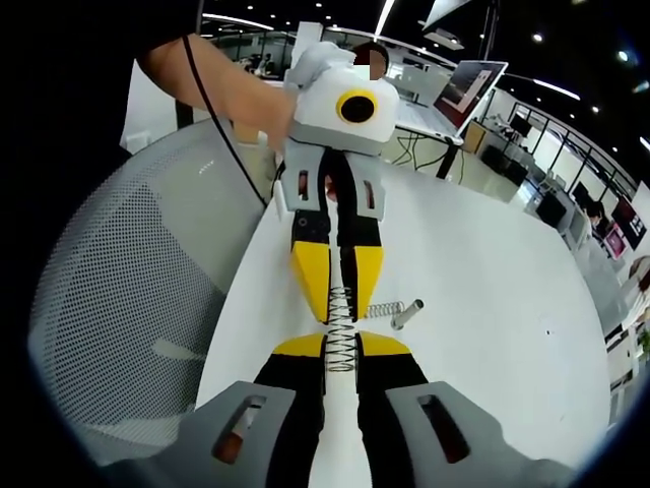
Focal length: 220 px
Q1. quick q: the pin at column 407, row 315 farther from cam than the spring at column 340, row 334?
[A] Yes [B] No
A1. [A] Yes

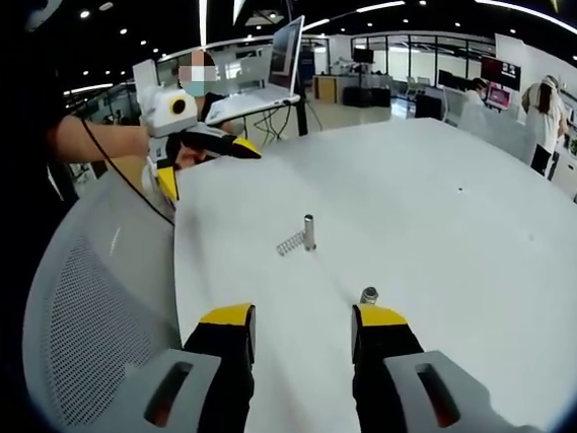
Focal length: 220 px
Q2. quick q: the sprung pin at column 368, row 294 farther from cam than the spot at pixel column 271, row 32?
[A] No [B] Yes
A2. [A] No

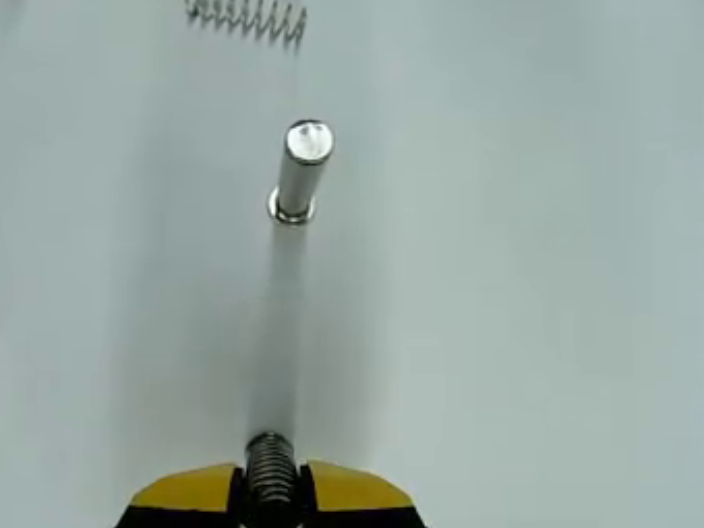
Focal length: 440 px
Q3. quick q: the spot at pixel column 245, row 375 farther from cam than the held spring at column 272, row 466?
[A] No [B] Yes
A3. [B] Yes

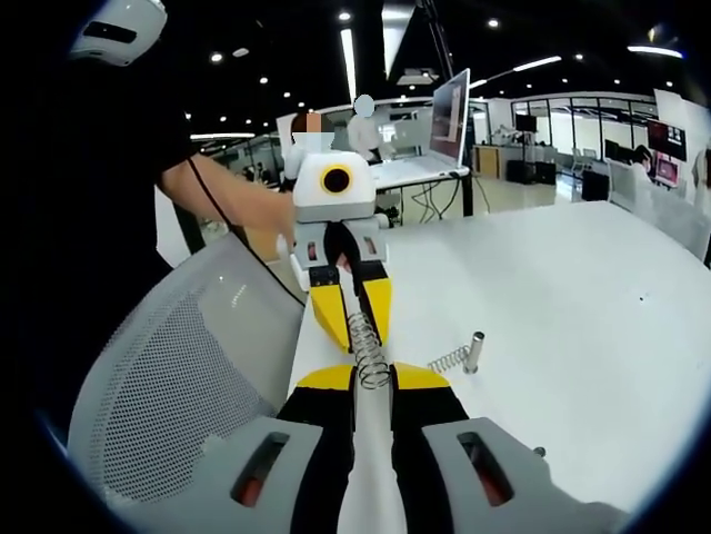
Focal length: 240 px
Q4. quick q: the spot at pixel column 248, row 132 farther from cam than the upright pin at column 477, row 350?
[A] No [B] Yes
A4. [B] Yes

